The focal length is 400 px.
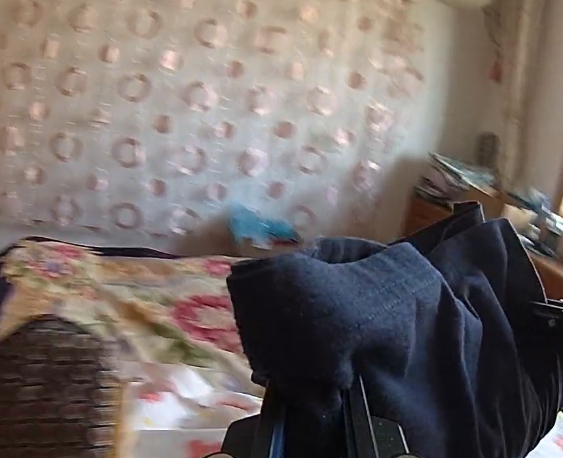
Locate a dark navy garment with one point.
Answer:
(410, 345)

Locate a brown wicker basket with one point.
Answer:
[23, 426]

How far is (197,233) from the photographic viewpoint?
2.04m

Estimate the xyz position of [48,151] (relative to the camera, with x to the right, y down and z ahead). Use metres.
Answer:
(-1.114, -0.410, 1.700)

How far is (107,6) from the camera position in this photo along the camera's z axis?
62.01 inches

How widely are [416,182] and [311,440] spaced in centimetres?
233.1

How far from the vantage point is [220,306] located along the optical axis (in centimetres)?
113.5

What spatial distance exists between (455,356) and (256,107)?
1.92 meters

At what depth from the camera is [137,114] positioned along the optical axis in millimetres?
1784

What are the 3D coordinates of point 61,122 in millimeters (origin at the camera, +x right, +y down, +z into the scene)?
(-1040, -537, 1679)

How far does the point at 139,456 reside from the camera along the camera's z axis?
30.9cm

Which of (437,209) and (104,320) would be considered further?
(437,209)

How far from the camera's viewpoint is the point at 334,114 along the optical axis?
202.9 cm

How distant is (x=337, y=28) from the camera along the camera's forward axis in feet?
6.17

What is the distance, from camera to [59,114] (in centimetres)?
166.6

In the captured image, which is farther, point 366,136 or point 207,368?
point 366,136

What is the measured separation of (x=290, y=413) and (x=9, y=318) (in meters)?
0.95

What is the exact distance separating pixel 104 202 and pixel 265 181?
0.81 meters

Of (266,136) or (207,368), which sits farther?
(266,136)
